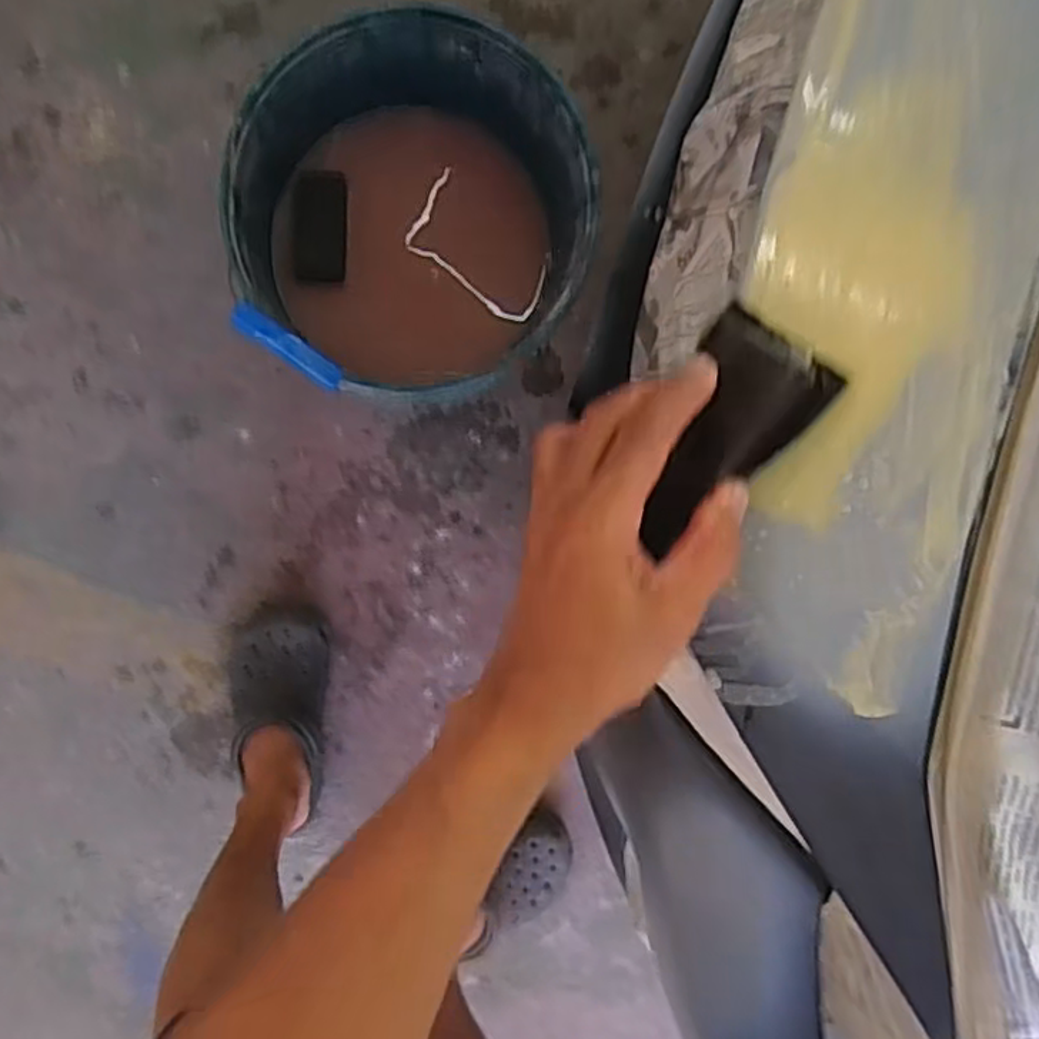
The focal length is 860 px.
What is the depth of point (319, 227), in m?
0.821
